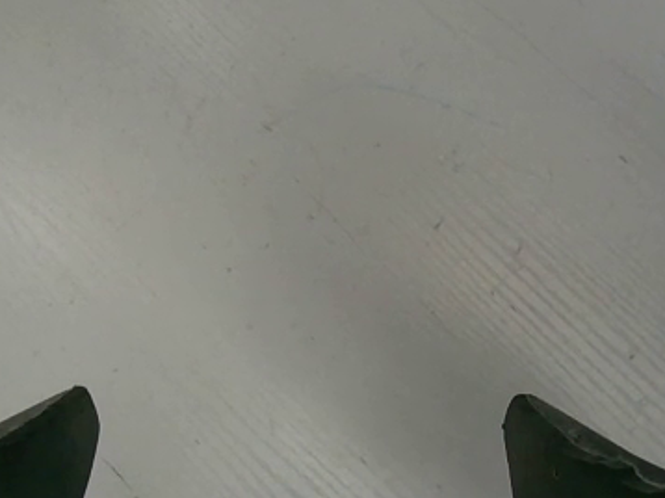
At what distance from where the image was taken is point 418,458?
258 mm

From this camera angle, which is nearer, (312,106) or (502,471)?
(502,471)

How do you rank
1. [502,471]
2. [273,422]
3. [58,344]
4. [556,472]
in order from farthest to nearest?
[58,344] > [273,422] > [502,471] > [556,472]

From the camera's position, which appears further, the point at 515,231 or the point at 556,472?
the point at 515,231

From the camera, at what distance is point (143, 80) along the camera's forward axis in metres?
0.306

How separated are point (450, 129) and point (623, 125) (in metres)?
0.060

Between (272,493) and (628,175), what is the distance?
0.173 metres

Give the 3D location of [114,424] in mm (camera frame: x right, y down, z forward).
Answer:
(-88, 70, 286)

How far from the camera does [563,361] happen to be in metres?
0.253

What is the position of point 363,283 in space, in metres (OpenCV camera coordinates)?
(0.011, 0.013, 0.273)

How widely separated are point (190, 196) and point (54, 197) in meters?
0.061

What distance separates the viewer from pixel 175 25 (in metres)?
0.307

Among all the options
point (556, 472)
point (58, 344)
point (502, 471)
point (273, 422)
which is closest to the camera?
point (556, 472)

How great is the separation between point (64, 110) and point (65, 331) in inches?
3.67

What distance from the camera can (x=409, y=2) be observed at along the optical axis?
0.286 metres

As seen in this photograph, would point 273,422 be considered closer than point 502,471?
No

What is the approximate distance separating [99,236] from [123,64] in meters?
0.072

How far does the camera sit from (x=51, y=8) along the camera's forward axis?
0.321 m

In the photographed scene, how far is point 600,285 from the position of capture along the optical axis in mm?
254

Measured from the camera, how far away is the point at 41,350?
11.72 inches

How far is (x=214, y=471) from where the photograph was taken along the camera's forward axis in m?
0.274

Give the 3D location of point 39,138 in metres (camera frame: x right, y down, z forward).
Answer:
(-0.124, -0.046, 0.313)

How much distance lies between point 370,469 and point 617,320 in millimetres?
102
